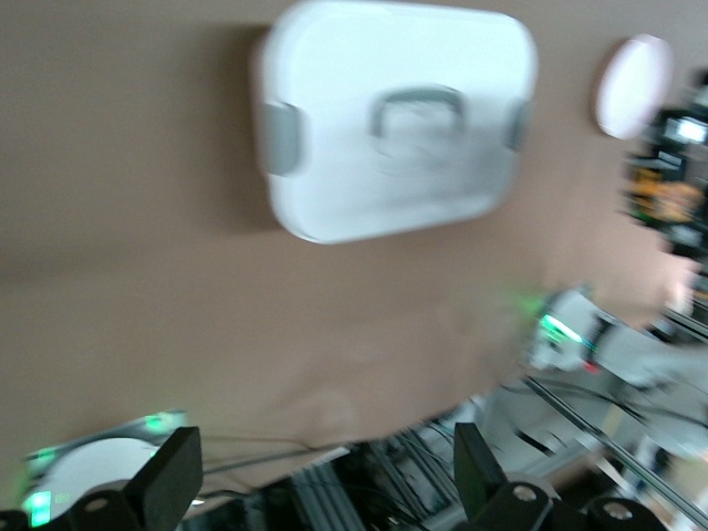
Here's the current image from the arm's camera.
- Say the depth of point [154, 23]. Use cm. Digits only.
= 44.6
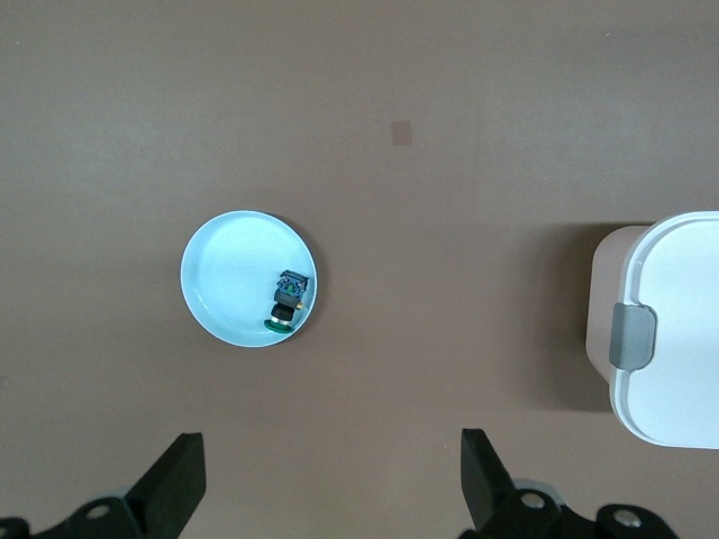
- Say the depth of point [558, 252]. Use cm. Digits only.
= 55.6
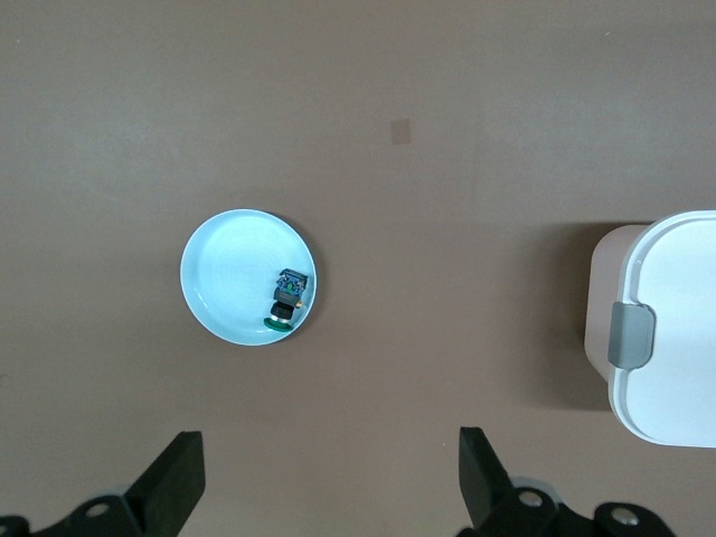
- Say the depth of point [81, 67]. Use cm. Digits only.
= 56.0
